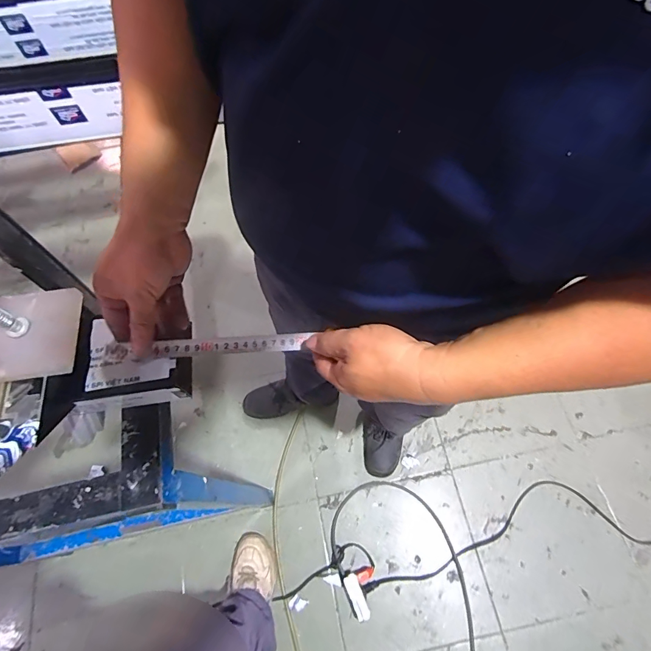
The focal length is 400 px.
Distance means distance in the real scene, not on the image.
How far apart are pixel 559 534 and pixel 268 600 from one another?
2.705 feet

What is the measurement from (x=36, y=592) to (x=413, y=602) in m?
1.06

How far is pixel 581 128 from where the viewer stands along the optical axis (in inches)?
6.31

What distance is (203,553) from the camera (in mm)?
1143

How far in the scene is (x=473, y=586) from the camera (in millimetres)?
1076

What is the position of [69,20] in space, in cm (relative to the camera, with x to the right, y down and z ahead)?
(-45.0, -53.7, 69.7)

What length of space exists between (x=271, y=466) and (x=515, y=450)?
74.8 centimetres

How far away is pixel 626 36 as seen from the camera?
13.3 centimetres

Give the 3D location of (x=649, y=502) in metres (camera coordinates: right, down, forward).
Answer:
(0.957, 0.522, 1.169)

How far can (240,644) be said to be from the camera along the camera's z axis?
946mm

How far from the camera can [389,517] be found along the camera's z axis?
114.9cm

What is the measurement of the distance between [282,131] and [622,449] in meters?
1.46

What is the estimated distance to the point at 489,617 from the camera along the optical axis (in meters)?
1.04

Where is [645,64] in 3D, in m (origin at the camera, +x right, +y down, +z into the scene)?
(0.111, -0.090, 0.137)

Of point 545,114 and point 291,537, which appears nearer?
point 545,114

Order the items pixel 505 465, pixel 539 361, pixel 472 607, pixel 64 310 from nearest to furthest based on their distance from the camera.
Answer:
pixel 539 361, pixel 64 310, pixel 472 607, pixel 505 465

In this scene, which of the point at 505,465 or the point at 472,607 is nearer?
the point at 472,607

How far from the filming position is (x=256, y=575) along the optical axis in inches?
41.13

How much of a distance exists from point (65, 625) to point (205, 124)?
4.519 ft

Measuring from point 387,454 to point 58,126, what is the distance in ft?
3.48

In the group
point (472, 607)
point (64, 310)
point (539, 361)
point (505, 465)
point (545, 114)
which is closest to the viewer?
point (545, 114)

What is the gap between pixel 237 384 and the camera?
4.327 feet
